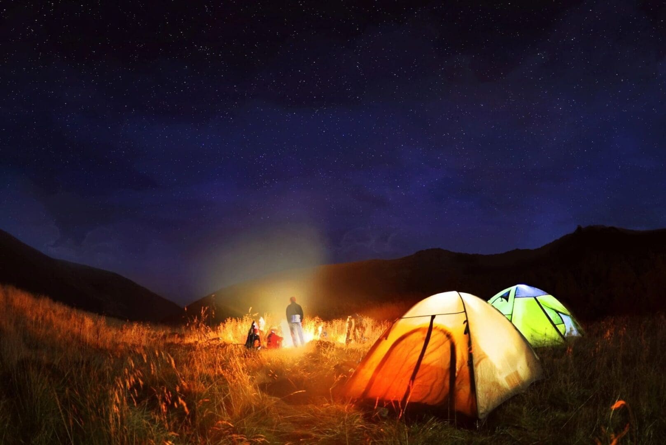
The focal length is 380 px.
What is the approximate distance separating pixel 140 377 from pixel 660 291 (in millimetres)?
19983

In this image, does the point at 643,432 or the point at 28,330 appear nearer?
the point at 643,432

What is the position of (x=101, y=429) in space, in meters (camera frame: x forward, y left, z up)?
(3.63, 2.18, -1.96)

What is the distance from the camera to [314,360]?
8.70 meters

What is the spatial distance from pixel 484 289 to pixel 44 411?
99.7 ft

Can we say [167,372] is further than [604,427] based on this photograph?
Yes

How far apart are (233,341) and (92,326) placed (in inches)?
223

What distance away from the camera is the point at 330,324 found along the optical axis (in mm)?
18484

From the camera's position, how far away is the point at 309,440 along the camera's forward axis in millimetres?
4344

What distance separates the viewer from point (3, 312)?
11.8 metres

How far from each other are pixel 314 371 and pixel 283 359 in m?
1.29

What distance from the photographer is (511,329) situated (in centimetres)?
608

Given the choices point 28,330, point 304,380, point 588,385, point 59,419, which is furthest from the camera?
point 28,330

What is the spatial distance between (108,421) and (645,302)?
20.0m

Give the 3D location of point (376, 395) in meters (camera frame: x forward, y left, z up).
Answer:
(5.55, -0.63, -2.49)

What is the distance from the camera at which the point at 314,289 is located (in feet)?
189

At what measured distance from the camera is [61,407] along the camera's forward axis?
4160 millimetres

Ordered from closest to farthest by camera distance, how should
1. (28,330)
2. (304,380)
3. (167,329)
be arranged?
1. (304,380)
2. (28,330)
3. (167,329)

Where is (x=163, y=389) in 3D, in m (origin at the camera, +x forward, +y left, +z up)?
(5.57, 2.45, -2.42)

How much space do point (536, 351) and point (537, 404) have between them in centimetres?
425

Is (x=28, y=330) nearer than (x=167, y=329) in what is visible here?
Yes

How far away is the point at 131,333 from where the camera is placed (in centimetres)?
1408

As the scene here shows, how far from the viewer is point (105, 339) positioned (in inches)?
469
